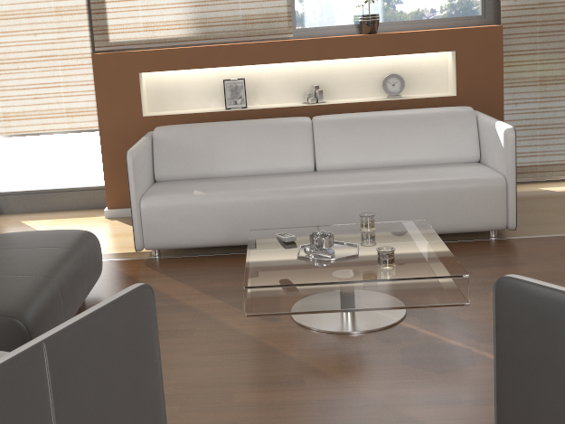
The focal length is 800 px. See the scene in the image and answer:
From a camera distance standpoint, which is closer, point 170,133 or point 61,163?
point 170,133

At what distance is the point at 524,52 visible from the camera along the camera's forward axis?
574 centimetres

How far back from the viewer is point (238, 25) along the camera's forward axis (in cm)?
566

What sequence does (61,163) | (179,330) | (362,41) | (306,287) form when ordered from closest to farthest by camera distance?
1. (306,287)
2. (179,330)
3. (362,41)
4. (61,163)

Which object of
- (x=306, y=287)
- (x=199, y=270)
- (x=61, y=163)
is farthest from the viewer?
(x=61, y=163)

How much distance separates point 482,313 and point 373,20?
271 centimetres

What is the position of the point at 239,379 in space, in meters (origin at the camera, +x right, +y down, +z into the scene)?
(-0.17, 0.64, 3.12)

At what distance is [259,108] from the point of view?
18.9 feet

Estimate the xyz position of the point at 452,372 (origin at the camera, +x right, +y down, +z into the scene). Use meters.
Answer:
(0.63, 0.60, 3.09)

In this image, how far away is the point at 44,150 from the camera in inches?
241

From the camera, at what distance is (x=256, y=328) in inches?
142

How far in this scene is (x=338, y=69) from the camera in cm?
591

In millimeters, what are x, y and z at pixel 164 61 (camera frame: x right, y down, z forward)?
(-838, -1070, 5635)

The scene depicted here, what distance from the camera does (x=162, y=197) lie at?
4.67 metres

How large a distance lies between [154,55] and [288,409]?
135 inches

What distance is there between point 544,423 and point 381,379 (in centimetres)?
101

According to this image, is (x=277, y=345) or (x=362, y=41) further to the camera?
(x=362, y=41)

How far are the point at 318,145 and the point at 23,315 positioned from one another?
2610 mm

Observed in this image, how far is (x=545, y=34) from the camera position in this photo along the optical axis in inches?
225

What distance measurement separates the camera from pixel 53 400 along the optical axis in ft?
6.18

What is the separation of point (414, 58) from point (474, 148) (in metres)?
1.05

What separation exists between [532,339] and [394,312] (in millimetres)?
1629

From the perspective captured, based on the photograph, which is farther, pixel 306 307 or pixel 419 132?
pixel 419 132
